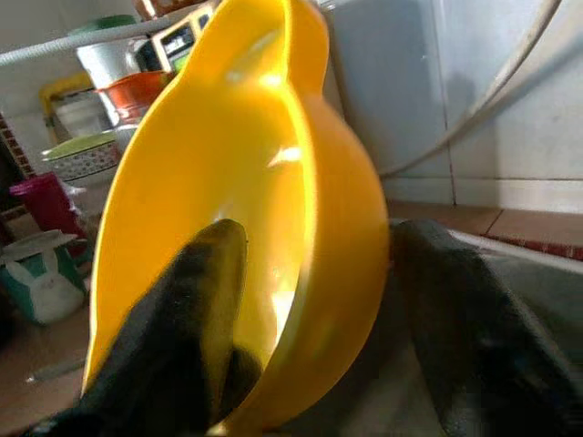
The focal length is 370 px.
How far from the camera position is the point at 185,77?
0.14m

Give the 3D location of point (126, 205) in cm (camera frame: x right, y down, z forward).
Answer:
(-6.9, -0.4, 15.4)

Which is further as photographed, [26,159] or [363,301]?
[26,159]

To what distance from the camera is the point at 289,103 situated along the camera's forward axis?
79mm

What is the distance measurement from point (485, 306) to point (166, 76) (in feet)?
1.41

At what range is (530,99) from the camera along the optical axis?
1.147 feet

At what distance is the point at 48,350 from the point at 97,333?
364 millimetres

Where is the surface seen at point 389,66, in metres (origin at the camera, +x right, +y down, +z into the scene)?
(0.117, -0.174, 0.433)

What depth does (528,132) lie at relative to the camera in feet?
1.19

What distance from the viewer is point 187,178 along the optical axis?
0.531 feet

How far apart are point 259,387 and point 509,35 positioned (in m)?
0.40

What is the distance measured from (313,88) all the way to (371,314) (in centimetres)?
5.5

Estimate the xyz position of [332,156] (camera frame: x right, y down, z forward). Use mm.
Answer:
(9, -12, 77)

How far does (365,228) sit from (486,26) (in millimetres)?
368

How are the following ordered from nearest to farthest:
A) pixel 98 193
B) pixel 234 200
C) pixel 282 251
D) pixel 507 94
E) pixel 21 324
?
pixel 282 251 < pixel 234 200 < pixel 507 94 < pixel 98 193 < pixel 21 324

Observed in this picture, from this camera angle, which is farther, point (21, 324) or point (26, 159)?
point (26, 159)

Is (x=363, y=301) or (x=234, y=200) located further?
(x=234, y=200)

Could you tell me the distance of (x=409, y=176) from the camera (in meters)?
0.48

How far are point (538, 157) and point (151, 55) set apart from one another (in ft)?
1.53

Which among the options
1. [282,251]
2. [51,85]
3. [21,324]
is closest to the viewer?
[282,251]

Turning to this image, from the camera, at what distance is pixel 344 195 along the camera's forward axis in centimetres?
7.6

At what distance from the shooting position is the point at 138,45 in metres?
0.50

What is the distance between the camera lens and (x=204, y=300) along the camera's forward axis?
0.07 metres
